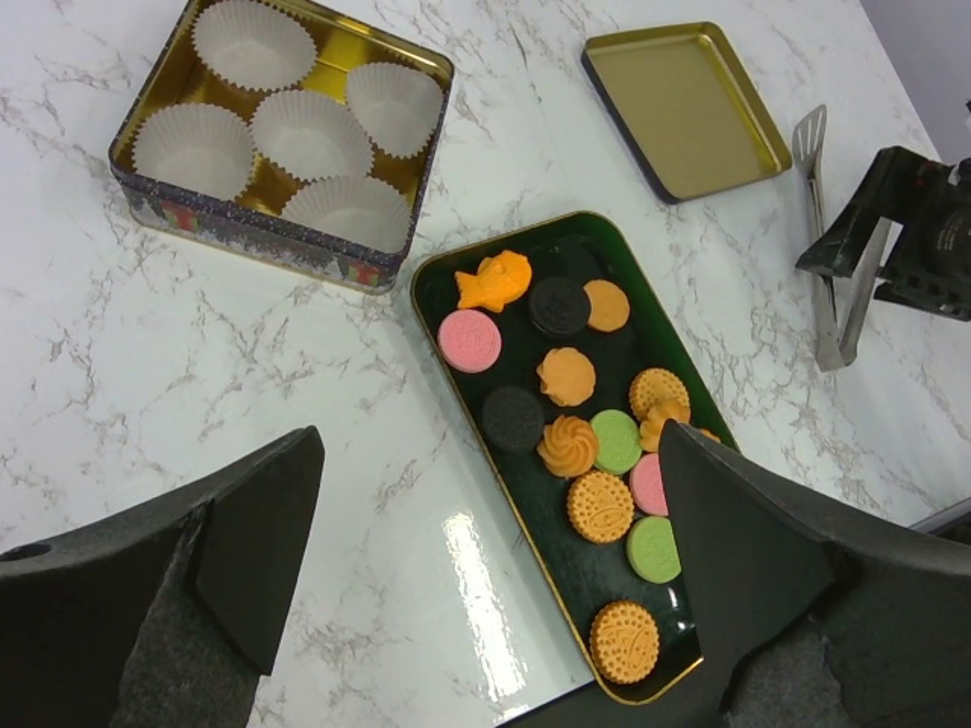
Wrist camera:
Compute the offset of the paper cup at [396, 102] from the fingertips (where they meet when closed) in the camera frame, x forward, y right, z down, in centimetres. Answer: (27.6, -6.8, -20.8)
